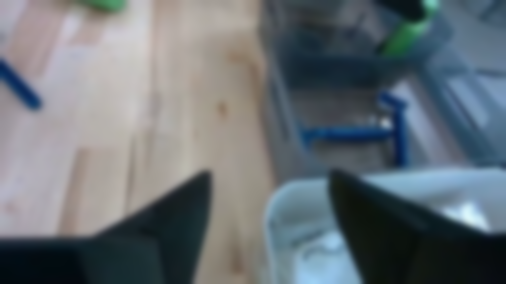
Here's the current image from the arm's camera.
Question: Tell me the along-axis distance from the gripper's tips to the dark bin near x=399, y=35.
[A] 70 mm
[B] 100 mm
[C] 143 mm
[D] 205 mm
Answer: D

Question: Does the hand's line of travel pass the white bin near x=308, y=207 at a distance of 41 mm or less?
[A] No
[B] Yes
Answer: A

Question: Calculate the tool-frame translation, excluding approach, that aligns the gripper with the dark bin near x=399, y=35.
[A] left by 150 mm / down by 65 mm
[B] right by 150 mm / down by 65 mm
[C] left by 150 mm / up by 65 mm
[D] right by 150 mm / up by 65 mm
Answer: D

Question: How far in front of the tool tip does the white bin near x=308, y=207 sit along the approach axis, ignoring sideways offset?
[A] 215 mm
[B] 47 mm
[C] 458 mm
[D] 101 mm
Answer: B

